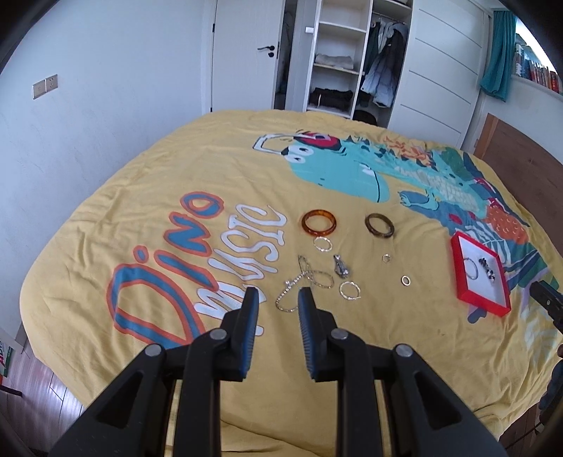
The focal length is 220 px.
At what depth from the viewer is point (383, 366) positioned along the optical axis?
65 millimetres

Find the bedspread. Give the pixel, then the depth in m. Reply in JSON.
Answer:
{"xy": [211, 158], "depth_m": 0.622}

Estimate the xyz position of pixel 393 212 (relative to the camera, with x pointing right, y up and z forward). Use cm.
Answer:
(30.7, 6.5, 52.1)

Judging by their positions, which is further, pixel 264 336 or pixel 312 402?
pixel 264 336

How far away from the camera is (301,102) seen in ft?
4.60

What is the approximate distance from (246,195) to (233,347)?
44.9cm

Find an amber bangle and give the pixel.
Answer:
(318,222)

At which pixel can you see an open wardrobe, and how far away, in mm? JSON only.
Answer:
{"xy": [338, 60], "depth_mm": 1213}

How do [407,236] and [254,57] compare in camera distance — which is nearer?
[407,236]

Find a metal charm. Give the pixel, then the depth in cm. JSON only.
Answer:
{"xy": [340, 266], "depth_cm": 39.3}

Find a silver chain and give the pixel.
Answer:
[290,294]

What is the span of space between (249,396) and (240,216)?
341mm

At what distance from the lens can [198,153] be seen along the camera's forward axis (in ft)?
2.14

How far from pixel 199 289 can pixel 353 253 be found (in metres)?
0.30

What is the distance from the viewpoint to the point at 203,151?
0.66 metres

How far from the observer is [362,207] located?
0.52 meters

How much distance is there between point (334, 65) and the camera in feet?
3.94

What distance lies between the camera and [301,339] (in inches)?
11.25

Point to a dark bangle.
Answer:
(379, 226)

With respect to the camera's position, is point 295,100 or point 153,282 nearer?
point 153,282

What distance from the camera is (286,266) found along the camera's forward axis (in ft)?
1.24

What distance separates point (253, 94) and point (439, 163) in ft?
5.34

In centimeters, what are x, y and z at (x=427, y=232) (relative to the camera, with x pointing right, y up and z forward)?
(39.3, 1.1, 47.8)
